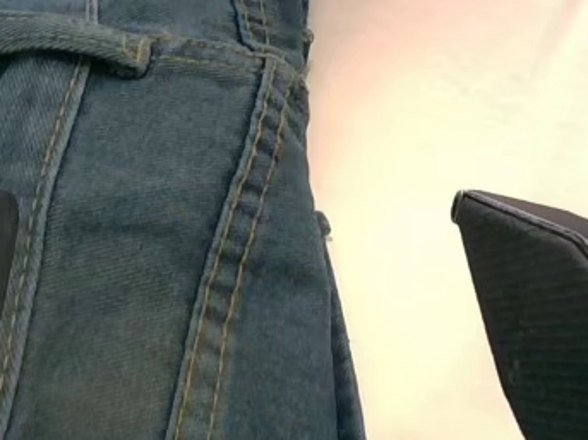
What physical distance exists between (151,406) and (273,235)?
0.045m

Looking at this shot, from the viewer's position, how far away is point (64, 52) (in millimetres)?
151

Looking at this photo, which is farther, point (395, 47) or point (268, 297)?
point (395, 47)

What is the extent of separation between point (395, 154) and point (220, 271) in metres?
0.092

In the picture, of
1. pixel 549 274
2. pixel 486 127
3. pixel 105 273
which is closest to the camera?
pixel 549 274

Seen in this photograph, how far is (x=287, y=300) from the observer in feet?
0.477

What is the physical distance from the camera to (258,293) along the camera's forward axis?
0.470 ft

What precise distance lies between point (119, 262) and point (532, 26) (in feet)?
0.641

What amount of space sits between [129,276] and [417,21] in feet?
0.535

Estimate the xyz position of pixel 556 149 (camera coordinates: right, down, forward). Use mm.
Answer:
(84, -23, 232)

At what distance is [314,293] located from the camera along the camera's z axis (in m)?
0.149

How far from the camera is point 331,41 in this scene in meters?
0.237

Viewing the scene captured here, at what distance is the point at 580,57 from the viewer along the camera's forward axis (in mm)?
259

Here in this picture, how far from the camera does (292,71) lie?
17.7cm

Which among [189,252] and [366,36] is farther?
[366,36]

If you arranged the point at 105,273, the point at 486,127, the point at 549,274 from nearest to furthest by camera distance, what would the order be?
the point at 549,274, the point at 105,273, the point at 486,127

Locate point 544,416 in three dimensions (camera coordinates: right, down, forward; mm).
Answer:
(29, 23, 85)

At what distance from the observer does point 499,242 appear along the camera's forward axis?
96 mm

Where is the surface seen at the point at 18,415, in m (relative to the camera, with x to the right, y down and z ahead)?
(-0.050, 0.036, 0.120)

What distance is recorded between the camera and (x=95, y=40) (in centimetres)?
15.0

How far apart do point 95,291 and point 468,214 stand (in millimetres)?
73

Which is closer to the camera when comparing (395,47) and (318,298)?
(318,298)
